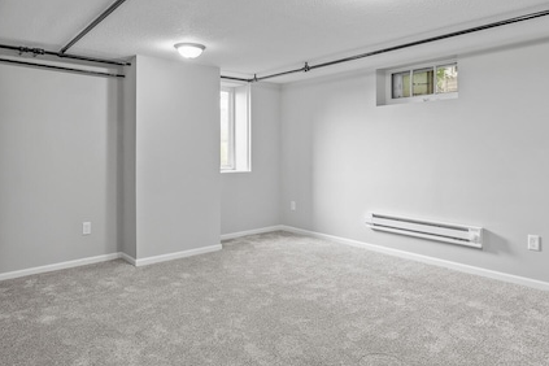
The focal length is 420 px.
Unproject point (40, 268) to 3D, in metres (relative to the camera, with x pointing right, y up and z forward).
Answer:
(-2.34, -0.84, 4.23)

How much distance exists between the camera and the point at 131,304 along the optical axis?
3394 mm

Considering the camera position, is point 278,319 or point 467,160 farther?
point 467,160

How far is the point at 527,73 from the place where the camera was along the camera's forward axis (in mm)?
3710

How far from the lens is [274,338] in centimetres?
280

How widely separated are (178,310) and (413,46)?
123 inches

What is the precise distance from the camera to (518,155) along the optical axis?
12.6 feet

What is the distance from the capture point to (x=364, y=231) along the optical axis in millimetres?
5246

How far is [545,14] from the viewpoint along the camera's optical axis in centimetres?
295

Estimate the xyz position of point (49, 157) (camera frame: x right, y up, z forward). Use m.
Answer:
(-2.28, 0.26, 4.22)

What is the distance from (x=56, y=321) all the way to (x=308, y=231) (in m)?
3.59

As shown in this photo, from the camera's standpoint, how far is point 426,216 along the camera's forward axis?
15.0 feet

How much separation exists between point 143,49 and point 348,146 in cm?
273

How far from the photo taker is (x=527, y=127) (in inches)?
148

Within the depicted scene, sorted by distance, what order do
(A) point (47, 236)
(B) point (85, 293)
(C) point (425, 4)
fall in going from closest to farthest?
(C) point (425, 4) → (B) point (85, 293) → (A) point (47, 236)

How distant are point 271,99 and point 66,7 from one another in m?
3.56

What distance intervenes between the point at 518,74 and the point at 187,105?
341cm

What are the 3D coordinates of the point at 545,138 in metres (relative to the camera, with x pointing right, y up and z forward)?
(2.39, 0.40, 3.65)

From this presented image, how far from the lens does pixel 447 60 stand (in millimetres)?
4362

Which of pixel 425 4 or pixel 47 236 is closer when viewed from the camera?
pixel 425 4

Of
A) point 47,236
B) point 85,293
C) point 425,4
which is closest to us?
point 425,4

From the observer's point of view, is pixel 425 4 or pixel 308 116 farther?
pixel 308 116

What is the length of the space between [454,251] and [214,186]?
9.14 ft
